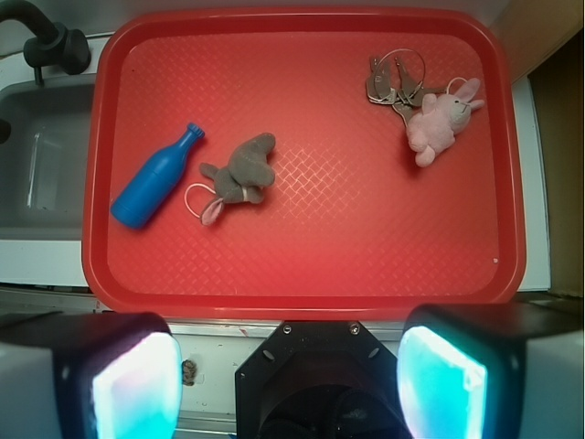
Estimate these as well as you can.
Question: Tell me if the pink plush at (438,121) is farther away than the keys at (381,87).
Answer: no

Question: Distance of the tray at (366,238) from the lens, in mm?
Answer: The tray at (366,238) appears at a camera distance of 290 mm.

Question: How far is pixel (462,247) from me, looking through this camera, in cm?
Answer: From where the picture was taken, pixel (462,247) is about 28.6 cm away.

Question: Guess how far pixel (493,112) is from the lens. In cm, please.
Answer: From where the picture was taken, pixel (493,112) is about 29.3 cm away.

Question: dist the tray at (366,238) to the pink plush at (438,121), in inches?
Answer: The tray at (366,238) and the pink plush at (438,121) sit about 4.8 in from each other.

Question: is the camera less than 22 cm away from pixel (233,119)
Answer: no

